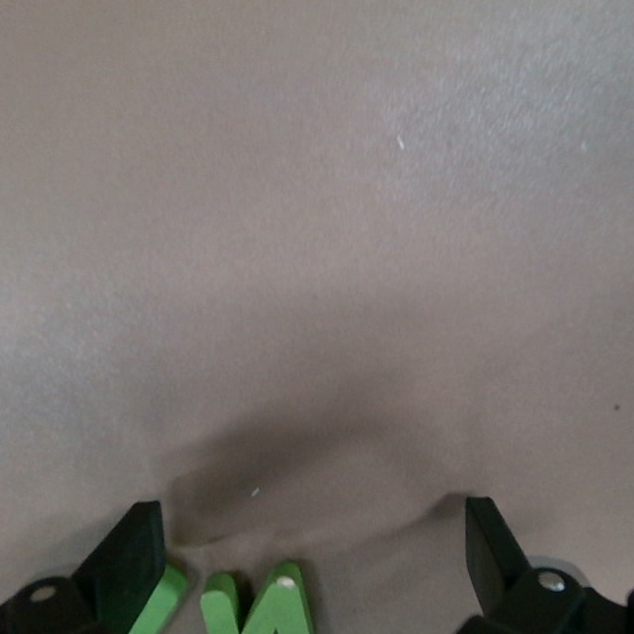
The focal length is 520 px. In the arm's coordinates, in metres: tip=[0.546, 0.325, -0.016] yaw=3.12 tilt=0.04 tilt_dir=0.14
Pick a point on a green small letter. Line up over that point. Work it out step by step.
Green small letter: at (279, 612)
Spot straight below the gripper: (314, 508)
Gap right in the picture: about -0.009 m
Gap up in the picture: about -0.024 m
Picture right, in the arm's axes = (cos(yaw), sin(yaw)) = (cos(3.12), sin(3.12)) = (-1.000, 0.022)
Picture up, in the arm's axes = (-sin(yaw), cos(yaw)) = (-0.022, -1.000)
Move = gap right * picture right + gap up * picture up = -0.009 * (-1.000, 0.022) + (-0.024) * (-0.022, -1.000) = (0.010, 0.024) m
Goal = tip + move = (0.546, 0.325) + (0.010, 0.024) = (0.556, 0.349) m
Length of the move = sqrt(0.010^2 + 0.024^2) = 0.026 m
Lined up already (within 0.02 m)? 0.026 >= 0.02, so no
